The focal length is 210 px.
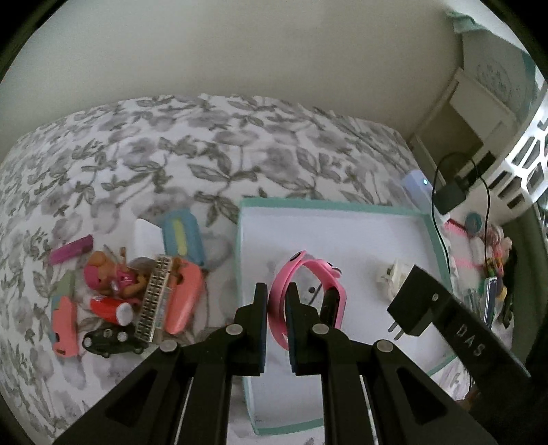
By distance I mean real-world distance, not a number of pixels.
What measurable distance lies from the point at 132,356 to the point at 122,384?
15.7 cm

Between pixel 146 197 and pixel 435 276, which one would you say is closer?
pixel 146 197

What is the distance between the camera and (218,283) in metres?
0.203

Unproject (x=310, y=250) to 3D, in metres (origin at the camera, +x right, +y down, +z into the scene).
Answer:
(0.042, 0.016, 0.234)

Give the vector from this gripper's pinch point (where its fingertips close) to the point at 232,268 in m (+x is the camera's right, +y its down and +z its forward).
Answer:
(-0.042, -0.001, 0.082)

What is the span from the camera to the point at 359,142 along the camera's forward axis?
14.21 inches

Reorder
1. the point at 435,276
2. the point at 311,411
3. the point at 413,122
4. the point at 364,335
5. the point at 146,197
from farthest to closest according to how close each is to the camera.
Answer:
the point at 413,122
the point at 435,276
the point at 146,197
the point at 364,335
the point at 311,411

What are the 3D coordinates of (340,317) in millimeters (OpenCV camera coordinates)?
(44, 53, 124)

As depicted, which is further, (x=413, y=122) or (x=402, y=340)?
(x=413, y=122)

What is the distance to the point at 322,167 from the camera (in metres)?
0.301

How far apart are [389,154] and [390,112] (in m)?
0.174

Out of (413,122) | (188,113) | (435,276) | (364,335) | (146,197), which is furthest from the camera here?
(413,122)

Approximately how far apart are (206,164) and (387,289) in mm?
284

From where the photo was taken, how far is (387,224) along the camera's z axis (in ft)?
0.899

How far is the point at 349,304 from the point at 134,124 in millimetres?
446

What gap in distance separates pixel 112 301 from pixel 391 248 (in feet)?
1.084

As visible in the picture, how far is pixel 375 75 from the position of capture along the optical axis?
34.0cm

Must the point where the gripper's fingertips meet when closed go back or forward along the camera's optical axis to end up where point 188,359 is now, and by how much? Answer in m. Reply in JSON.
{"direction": "back", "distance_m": 0.066}

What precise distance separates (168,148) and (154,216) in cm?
11.8

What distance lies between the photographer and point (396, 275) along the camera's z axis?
0.694 ft

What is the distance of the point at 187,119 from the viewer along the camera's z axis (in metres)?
0.304

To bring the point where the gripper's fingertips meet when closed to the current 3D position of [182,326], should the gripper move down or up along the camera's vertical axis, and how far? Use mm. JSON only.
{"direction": "down", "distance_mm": 46}

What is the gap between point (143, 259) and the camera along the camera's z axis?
0.162m

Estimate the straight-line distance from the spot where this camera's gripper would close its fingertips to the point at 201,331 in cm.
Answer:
10.1

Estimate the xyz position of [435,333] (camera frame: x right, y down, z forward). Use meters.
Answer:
(0.234, 0.141, 0.211)

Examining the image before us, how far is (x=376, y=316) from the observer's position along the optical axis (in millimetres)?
211

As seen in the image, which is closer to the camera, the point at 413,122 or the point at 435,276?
the point at 435,276
